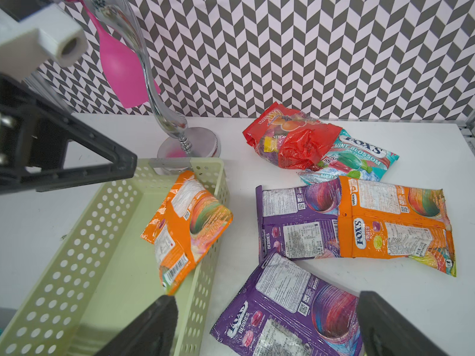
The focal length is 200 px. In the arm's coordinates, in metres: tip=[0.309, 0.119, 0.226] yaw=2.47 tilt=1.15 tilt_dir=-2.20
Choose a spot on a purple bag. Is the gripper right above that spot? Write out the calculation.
Purple bag: at (291, 311)
Where the gripper would land: (268, 336)
Offset right in the image ≈ 0.031 m
Offset up in the image ≈ 0.026 m
Image right, in the arm's axes = (cos(yaw), sin(yaw)) = (cos(2.47), sin(2.47)) = (-0.783, 0.622)
Image up, in the arm's axes = (-sin(yaw), cos(yaw)) = (-0.622, -0.783)
Move = offset right * image right + offset up * image up = 0.031 * (-0.783, 0.622) + 0.026 * (-0.622, -0.783) = (-0.040, -0.001) m
Goal = tip + move = (0.309, 0.119) + (-0.040, -0.001) = (0.269, 0.118) m
Length of the move = sqrt((-0.040)^2 + (-0.001)^2) = 0.040 m
Lined up (within 0.02 m)? 0.040 >= 0.02, so no
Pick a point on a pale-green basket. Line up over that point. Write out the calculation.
Pale-green basket: at (78, 252)
Where the gripper would land: (268, 336)
Offset right in the image ≈ -0.277 m
Offset up in the image ≈ 0.091 m
Image right, in the arm's axes = (cos(yaw), sin(yaw)) = (cos(2.47), sin(2.47)) = (-0.783, 0.622)
Image up, in the arm's axes = (-sin(yaw), cos(yaw)) = (-0.622, -0.783)
Move = offset right * image right + offset up * image up = -0.277 * (-0.783, 0.622) + 0.091 * (-0.622, -0.783) = (0.160, -0.244) m
Goal = tip + move = (0.309, 0.119) + (0.160, -0.244) = (0.469, -0.125) m
Length of the move = sqrt(0.160^2 + (-0.244)^2) = 0.292 m
Lined up before the move (within 0.02 m)? 0.292 >= 0.02, so no
